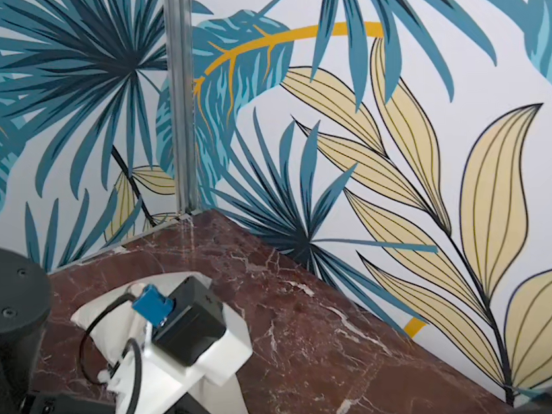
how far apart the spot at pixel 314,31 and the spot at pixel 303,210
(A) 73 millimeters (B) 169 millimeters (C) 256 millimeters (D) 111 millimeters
(C)
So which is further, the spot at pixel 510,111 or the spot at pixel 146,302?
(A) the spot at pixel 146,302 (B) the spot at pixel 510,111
(B)
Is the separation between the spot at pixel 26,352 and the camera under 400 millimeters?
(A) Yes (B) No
(A)
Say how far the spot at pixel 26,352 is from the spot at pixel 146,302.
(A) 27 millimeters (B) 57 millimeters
(B)
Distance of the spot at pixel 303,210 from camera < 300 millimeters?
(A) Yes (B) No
(B)
